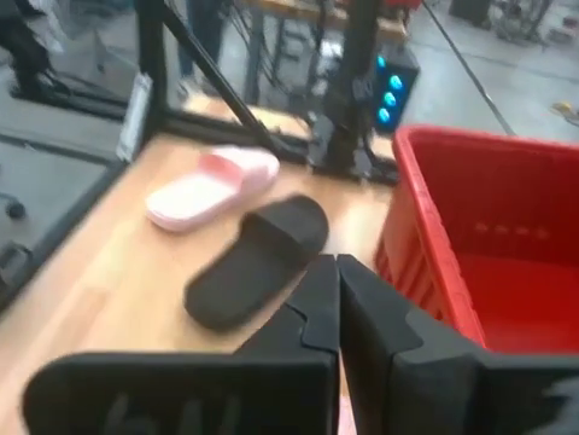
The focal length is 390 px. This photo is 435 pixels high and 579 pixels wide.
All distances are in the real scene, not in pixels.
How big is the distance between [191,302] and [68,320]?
0.137m

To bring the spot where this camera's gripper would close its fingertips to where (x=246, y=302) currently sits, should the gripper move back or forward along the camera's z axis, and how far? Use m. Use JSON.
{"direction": "forward", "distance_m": 0.361}

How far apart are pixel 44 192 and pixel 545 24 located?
601.0 centimetres

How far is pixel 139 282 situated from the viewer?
0.499 metres

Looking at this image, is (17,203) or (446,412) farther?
(17,203)

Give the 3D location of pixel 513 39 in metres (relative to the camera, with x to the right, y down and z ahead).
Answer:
(3.146, -2.501, 5.361)

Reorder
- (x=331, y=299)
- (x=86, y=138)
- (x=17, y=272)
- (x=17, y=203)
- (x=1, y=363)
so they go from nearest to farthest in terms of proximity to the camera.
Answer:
(x=331, y=299)
(x=1, y=363)
(x=17, y=272)
(x=17, y=203)
(x=86, y=138)

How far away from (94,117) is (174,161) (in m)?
0.244

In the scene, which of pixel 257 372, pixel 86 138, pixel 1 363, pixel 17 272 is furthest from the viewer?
pixel 86 138

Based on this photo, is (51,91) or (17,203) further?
(17,203)

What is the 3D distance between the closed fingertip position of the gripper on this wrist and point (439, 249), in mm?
246

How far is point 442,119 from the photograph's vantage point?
3424mm

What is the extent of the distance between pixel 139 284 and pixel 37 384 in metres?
0.495

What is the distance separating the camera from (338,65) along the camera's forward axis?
0.657 meters

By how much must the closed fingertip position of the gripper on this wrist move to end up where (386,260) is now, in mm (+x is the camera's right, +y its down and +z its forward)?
(117, 39, 415)

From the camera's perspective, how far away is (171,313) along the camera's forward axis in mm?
472

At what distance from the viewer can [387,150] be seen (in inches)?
34.25

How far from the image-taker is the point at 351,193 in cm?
72.6

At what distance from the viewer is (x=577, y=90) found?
4.548m

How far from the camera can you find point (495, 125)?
11.554 ft

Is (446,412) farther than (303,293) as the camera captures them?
No

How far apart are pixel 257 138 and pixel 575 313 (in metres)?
0.595

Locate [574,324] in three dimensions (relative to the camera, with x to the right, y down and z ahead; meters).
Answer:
(0.405, 0.152, 0.541)

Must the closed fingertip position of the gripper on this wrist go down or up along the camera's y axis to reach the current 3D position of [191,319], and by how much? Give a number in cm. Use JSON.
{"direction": "down", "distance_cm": 10.3}

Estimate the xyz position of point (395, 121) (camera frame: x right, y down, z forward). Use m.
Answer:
(0.831, -0.754, 3.051)

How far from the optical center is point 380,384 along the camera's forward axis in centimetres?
6.6

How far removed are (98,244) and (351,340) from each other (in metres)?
0.529
